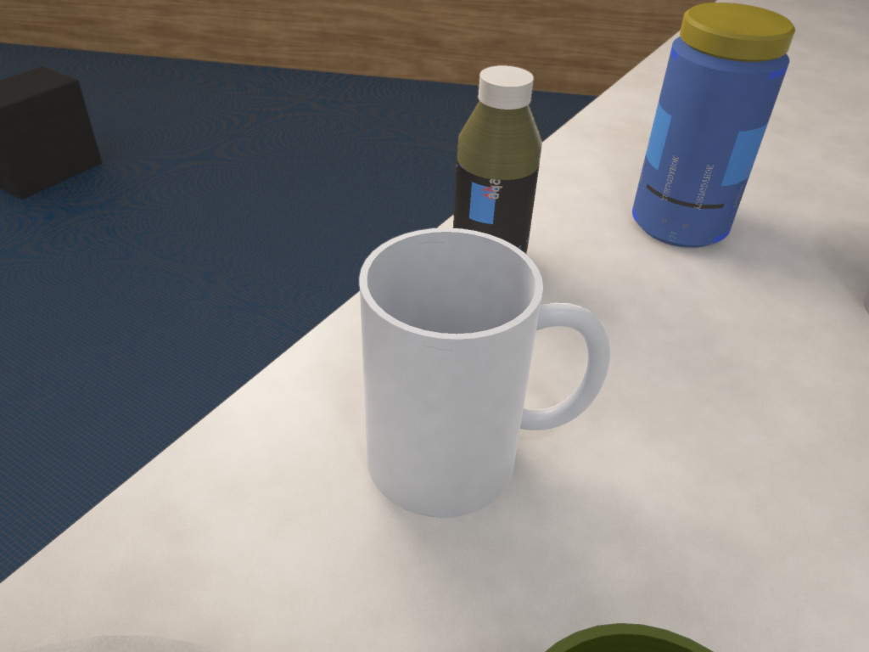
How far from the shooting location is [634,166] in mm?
603

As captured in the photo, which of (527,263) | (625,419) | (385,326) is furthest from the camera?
(625,419)

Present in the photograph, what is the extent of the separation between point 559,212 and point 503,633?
33.1 cm

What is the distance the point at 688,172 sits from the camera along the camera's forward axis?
1.558ft

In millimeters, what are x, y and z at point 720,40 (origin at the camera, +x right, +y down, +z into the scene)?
(166, -165, 424)

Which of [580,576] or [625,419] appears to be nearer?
[580,576]

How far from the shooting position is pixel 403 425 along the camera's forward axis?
0.997ft

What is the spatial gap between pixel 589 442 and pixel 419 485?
0.330 ft

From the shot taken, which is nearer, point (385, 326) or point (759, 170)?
point (385, 326)

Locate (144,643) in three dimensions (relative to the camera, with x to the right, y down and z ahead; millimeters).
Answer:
(-108, 118, 272)

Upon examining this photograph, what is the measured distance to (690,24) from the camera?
43.7 centimetres

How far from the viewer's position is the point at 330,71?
3017mm

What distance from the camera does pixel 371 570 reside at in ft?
1.038

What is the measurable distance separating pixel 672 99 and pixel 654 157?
42 mm

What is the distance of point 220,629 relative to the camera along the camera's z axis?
0.295m

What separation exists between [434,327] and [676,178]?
0.740ft

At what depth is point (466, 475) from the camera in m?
0.320
